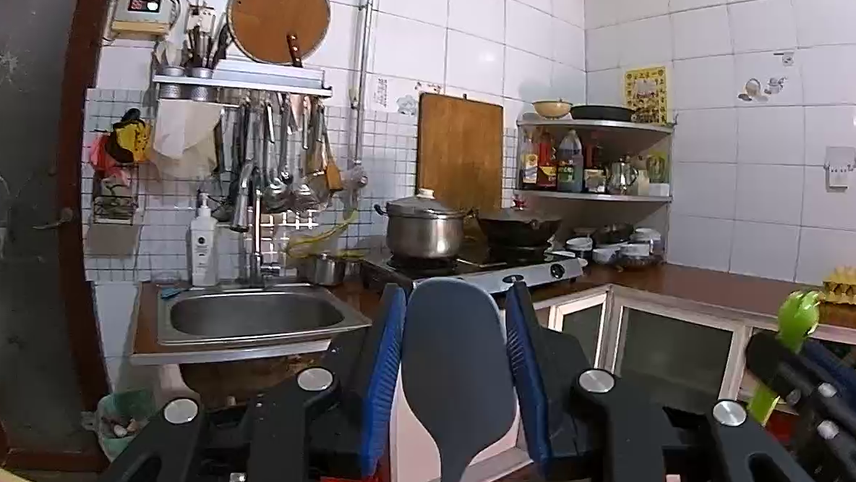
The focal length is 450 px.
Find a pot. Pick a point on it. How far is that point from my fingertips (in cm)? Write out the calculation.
Where the fingertips would meet: at (452, 304), depth ≈ 13.1 cm
Pot: at (424, 227), depth ≈ 132.0 cm
Forward = object depth - fingertip depth = 132.0 - 13.1 = 118.9 cm
Right of the fingertips ≈ -8.7 cm
Down from the fingertips ≈ 8.3 cm
Total distance = √(forward² + right² + down²) = √(118.9² + (-8.7)² + 8.3²) = 119.5 cm
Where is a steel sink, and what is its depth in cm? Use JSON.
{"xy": [251, 312], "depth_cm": 107.1}
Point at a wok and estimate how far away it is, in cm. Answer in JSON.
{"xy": [519, 227], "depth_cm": 152.4}
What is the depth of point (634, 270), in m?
1.842
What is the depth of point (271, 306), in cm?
114.1
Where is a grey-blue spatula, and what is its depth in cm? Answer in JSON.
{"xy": [459, 379], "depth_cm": 10.6}
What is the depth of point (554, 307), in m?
1.413
